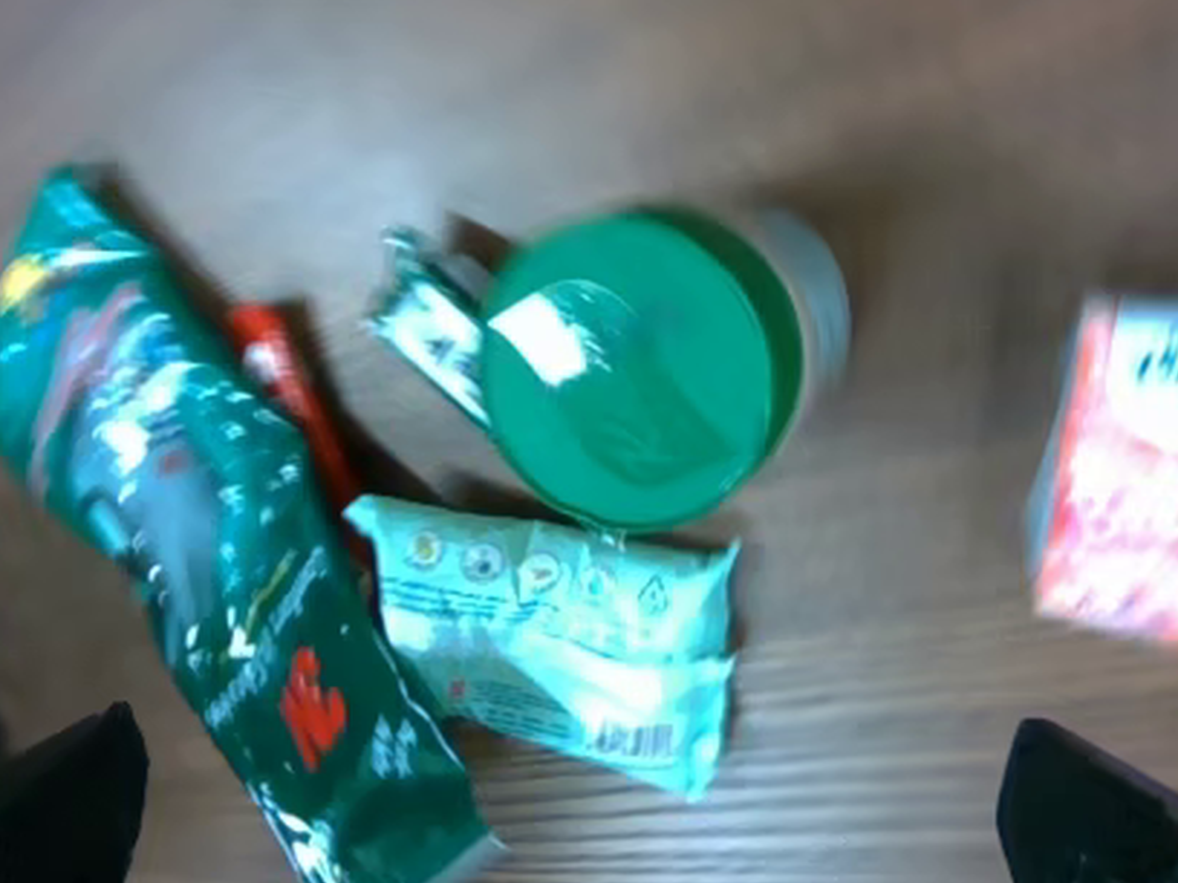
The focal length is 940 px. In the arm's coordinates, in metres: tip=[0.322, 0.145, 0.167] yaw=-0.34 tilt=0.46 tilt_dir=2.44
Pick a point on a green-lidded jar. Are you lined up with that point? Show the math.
Green-lidded jar: at (668, 310)
Spot straight below the gripper: (859, 384)
Error right in the image ≈ -0.026 m
Error up in the image ≈ 0.030 m
Image right, in the arm's axes = (cos(yaw), sin(yaw)) = (cos(-0.34), sin(-0.34)) = (0.943, -0.333)
Image up, in the arm's axes = (-sin(yaw), cos(yaw)) = (0.333, 0.943)
Move = error right × image right + error up × image up = -0.026 × (0.943, -0.333) + 0.030 × (0.333, 0.943) = (-0.015, 0.037) m
Target = tip + move = (0.322, 0.145) + (-0.015, 0.037) = (0.307, 0.182) m
Distance to move = √((-0.015)² + 0.037²) = 0.040 m
Lined up (within 0.02 m)? 0.040 ≥ 0.02, so no
